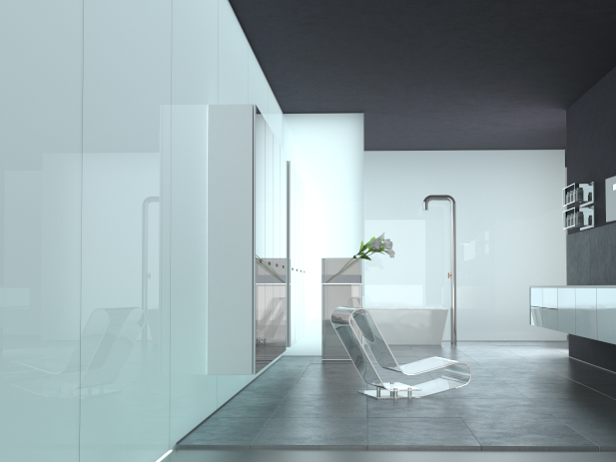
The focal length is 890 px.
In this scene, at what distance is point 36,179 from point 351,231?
10.3m

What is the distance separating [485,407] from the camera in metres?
7.76

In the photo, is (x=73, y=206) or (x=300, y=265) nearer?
(x=73, y=206)

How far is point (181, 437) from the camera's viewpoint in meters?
6.20

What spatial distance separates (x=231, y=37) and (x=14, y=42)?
543cm

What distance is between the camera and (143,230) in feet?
17.1

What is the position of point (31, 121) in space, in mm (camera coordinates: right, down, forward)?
(-1077, -427, 3497)

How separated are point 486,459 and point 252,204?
288cm

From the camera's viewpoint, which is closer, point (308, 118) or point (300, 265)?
point (300, 265)

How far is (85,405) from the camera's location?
4112 mm

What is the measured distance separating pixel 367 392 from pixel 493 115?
263 inches

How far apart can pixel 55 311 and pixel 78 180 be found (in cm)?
65

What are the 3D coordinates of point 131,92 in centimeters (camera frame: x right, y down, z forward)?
(-98, -77, 497)

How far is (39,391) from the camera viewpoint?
354 centimetres

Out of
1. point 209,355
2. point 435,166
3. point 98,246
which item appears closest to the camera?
point 98,246

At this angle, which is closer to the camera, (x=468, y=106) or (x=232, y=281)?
(x=232, y=281)

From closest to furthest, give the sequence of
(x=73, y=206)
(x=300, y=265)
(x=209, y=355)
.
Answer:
1. (x=73, y=206)
2. (x=209, y=355)
3. (x=300, y=265)

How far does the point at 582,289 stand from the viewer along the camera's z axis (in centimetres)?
947

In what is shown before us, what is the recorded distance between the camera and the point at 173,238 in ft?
19.7

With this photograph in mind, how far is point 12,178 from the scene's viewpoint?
3.30 m

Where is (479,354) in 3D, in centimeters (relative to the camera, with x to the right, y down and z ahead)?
(271, 195, 1382)

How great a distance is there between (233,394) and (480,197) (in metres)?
9.97

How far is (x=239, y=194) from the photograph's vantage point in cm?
728
